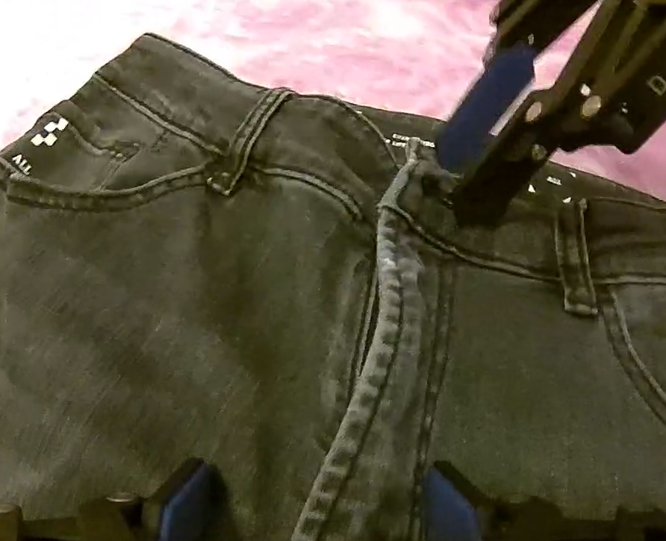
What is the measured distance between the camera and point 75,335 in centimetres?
15.1

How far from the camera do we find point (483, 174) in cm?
16.8

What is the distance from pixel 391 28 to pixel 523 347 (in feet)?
0.655

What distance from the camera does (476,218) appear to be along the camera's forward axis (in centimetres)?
18.1

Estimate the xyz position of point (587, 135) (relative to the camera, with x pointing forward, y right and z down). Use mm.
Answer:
(128, 64, -36)

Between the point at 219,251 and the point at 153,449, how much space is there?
6.6 cm

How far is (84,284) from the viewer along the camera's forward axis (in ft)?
0.533

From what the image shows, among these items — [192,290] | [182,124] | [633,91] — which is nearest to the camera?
[633,91]

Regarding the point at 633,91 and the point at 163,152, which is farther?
the point at 163,152

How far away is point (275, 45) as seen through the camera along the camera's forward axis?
26.6 centimetres

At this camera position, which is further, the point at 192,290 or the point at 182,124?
the point at 182,124

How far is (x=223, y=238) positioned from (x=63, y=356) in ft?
0.203

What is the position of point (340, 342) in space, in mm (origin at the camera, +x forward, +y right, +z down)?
(151, 2, 20)

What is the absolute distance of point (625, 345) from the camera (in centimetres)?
15.5

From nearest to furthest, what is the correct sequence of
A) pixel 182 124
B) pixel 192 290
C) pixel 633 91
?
pixel 633 91, pixel 192 290, pixel 182 124

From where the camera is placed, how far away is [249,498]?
0.126 m

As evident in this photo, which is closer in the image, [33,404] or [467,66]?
[33,404]

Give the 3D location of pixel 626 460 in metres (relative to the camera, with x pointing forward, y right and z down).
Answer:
(0.133, 0.083, 0.050)

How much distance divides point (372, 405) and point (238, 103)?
0.140 meters

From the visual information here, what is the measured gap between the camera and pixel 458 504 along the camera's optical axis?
0.094 metres

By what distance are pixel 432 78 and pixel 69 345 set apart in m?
0.196

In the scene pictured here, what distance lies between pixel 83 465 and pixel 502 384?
4.57 inches

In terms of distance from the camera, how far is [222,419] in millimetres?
138
